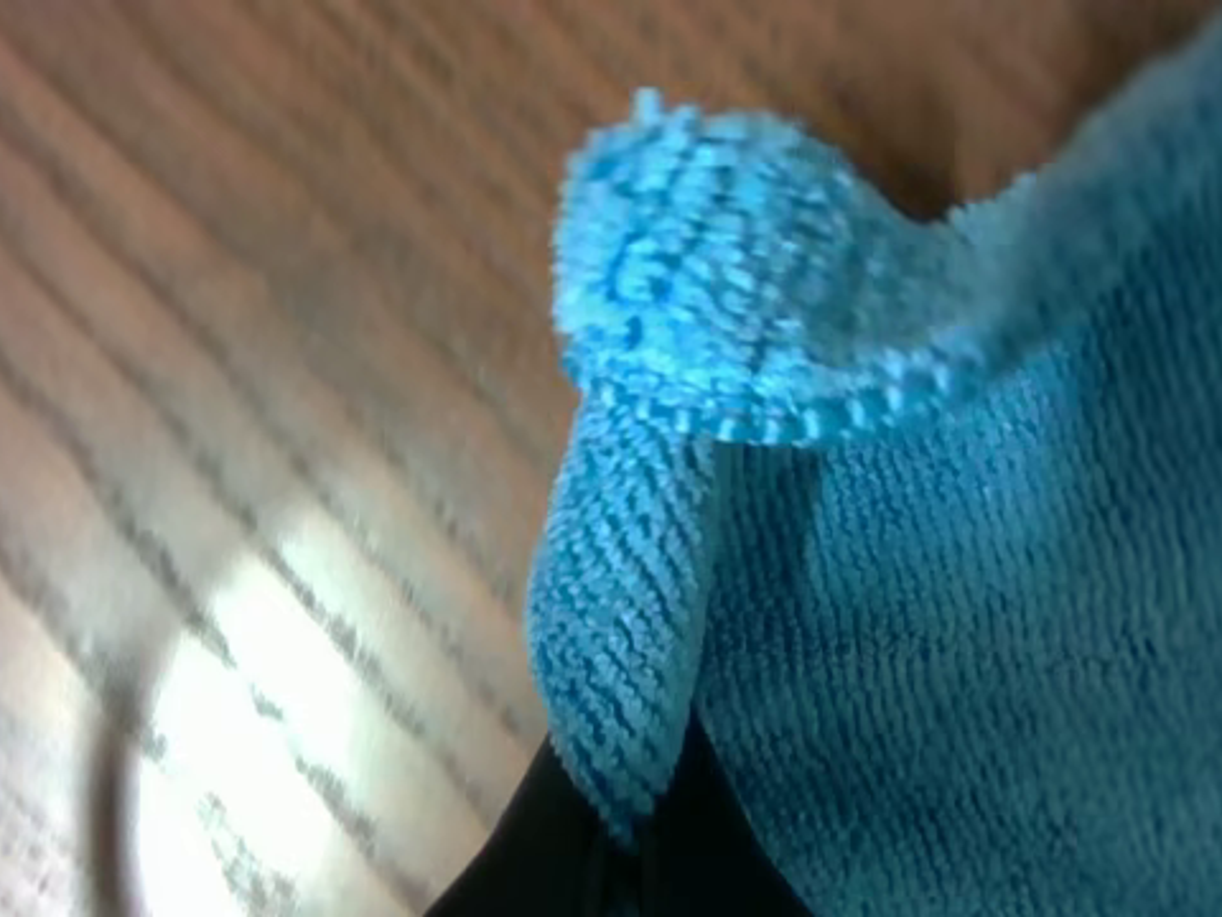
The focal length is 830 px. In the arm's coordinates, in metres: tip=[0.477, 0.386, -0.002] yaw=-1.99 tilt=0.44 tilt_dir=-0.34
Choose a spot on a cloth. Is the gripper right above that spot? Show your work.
Cloth: at (994, 531)
Going straight down, the gripper lands at: (621, 742)
Error right in the picture ≈ 0.043 m
Error up in the picture ≈ 0.027 m
Picture right, in the arm's axes = (cos(yaw), sin(yaw)) = (cos(-1.99), sin(-1.99)) = (-0.407, -0.913)
Picture up, in the arm's axes = (-sin(yaw), cos(yaw)) = (0.913, -0.407)
Move = error right × picture right + error up × picture up = 0.043 × (-0.407, -0.913) + 0.027 × (0.913, -0.407) = (0.007, -0.050) m
Target = tip + move = (0.477, 0.386) + (0.007, -0.050) = (0.484, 0.336) m
Distance to move = √(0.007² + (-0.050)²) = 0.050 m
Lined up (within 0.02 m)? 0.050 ≥ 0.02, so no
